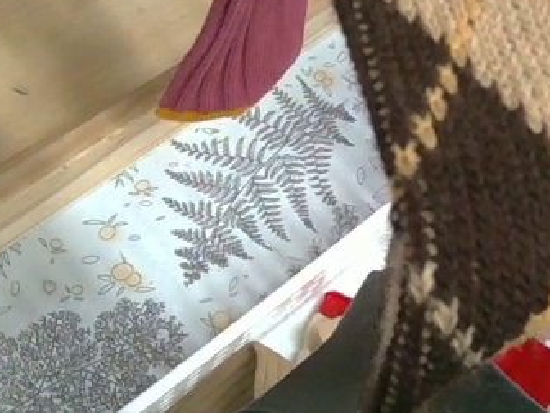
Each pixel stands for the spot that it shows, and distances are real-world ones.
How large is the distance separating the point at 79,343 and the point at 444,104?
0.361 m

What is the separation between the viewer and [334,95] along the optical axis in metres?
0.478

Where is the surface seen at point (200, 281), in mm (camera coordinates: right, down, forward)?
(-40, 42, 417)

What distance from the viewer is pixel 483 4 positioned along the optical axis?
64mm

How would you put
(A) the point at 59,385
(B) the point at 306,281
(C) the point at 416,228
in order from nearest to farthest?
(C) the point at 416,228 < (B) the point at 306,281 < (A) the point at 59,385

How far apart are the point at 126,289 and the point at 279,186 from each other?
0.108 meters

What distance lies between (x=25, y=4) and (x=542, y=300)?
1.472 feet

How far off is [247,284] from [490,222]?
366 mm

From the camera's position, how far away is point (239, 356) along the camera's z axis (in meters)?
0.373

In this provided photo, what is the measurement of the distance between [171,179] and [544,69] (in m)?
0.382

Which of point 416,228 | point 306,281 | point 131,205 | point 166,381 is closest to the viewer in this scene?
point 416,228

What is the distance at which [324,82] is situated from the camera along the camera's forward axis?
1.578ft

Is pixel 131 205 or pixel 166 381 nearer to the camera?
pixel 166 381

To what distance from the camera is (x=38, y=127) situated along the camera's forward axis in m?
0.427

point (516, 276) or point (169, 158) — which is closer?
point (516, 276)

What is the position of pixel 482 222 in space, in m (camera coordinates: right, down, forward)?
(0.018, 0.001, 0.060)

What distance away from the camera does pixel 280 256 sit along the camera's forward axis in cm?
43.1

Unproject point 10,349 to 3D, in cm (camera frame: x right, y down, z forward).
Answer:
(-13.0, 7.2, 38.8)

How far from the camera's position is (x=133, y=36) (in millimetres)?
459

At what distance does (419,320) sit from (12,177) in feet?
1.122

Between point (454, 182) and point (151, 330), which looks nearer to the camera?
point (454, 182)

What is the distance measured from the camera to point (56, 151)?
1.249 ft

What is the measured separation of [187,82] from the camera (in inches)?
11.60
